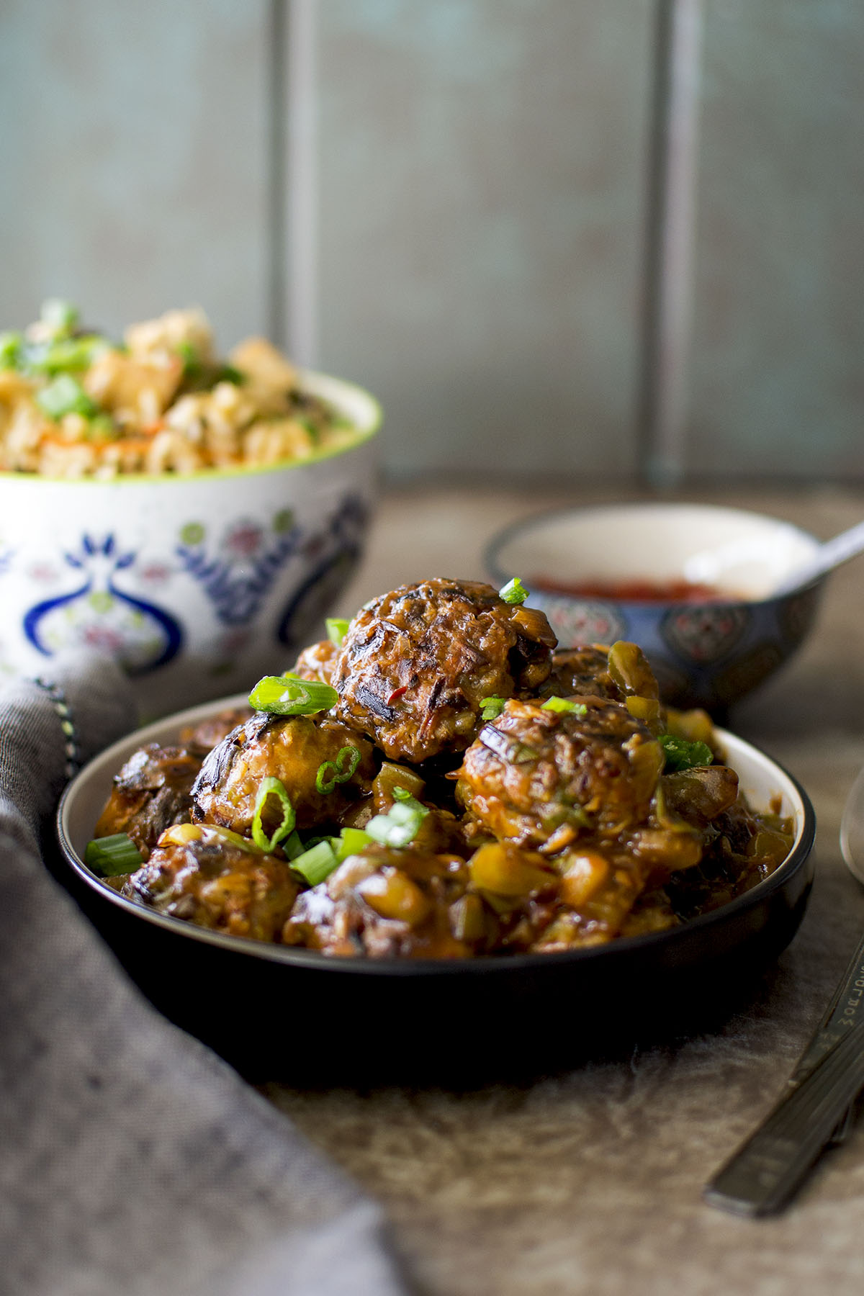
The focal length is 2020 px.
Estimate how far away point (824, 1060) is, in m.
0.428
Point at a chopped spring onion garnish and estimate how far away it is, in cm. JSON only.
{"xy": [291, 696], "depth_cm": 45.8}
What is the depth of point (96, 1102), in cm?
40.5
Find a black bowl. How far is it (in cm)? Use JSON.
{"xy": [430, 993], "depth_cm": 40.4}
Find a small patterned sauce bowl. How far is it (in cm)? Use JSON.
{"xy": [670, 589], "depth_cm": 67.3}
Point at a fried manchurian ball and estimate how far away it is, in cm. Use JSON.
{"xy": [435, 665], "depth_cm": 44.9}
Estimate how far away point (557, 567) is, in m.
0.679
